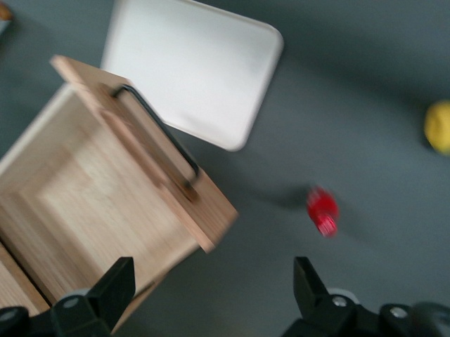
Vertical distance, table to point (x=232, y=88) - 0.00 m.
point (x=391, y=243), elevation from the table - 0.00 m.
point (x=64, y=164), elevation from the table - 0.25 m.
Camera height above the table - 0.60 m.
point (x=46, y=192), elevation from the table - 0.25 m.
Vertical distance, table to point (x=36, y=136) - 0.32 m.
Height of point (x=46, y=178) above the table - 0.25 m.
